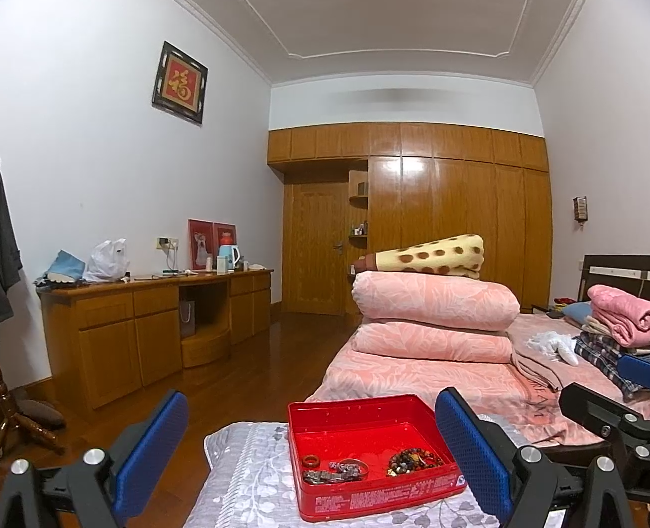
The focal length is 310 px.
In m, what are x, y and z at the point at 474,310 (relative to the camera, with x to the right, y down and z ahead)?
(0.538, 0.154, 1.003)

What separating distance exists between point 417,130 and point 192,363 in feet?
11.076

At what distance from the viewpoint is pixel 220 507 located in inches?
11.25

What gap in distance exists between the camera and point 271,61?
3218mm

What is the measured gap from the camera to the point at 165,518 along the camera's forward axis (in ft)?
2.082

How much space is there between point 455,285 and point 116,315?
61.38 inches

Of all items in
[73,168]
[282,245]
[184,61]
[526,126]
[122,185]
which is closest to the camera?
[73,168]

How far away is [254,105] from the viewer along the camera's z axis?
3.387m

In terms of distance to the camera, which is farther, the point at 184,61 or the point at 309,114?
the point at 309,114

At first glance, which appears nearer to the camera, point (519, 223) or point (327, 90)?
point (519, 223)

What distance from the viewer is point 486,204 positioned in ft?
10.318

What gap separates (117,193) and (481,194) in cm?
350.5

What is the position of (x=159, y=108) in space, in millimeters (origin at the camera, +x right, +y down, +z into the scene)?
(-1281, -1292, 1981)

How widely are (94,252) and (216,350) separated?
1.123 metres

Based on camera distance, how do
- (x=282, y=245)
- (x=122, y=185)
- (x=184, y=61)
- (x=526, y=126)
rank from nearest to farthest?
1. (x=122, y=185)
2. (x=184, y=61)
3. (x=526, y=126)
4. (x=282, y=245)

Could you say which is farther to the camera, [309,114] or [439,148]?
[309,114]

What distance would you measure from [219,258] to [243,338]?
726 millimetres

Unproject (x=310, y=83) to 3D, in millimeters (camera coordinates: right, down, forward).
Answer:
(-172, -2480, 3697)

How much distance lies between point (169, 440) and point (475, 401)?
947 millimetres

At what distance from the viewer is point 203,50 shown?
2.337 metres

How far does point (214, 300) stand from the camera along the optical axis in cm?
232.4

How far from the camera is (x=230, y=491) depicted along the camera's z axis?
0.321 metres

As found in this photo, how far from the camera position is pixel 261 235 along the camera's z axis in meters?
3.740
